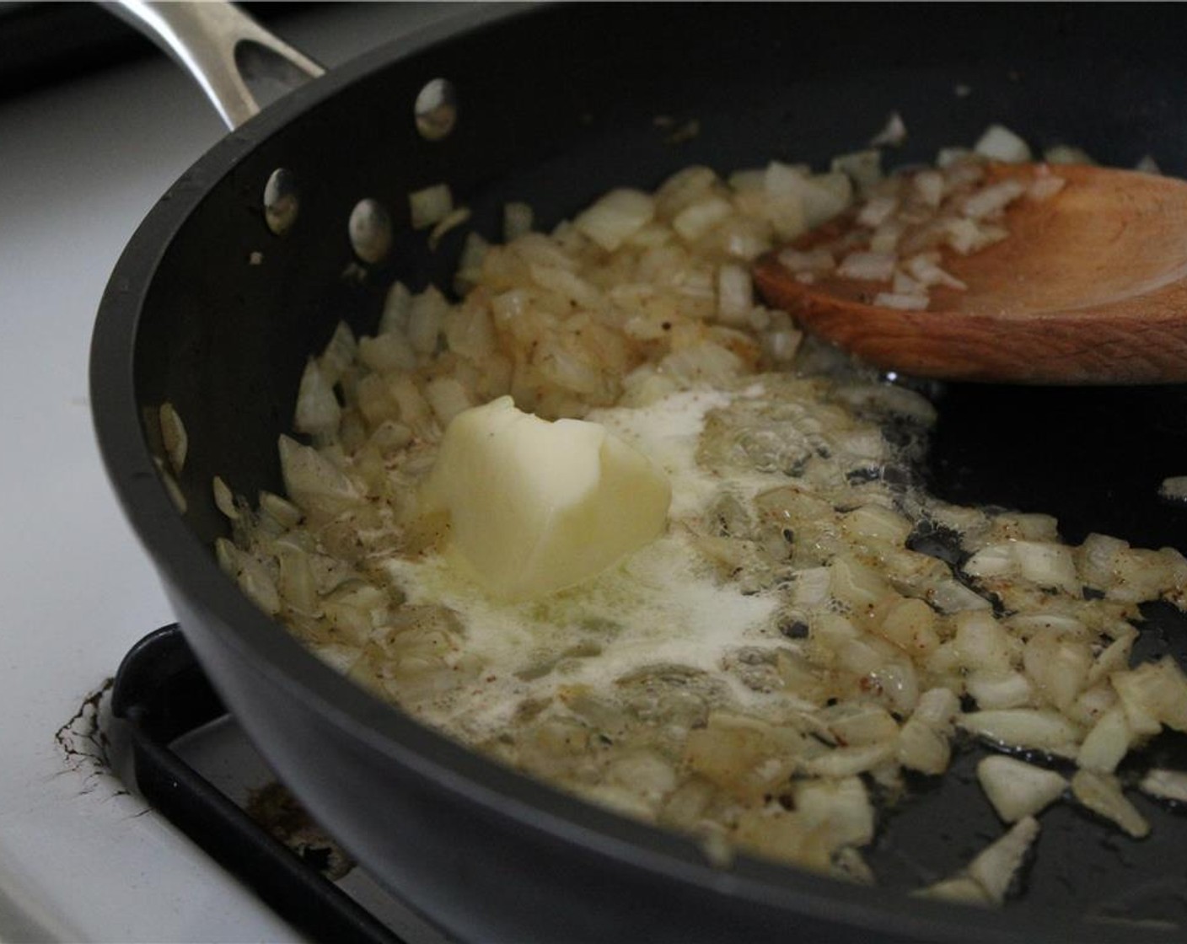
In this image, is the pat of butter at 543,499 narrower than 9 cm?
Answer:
Yes.
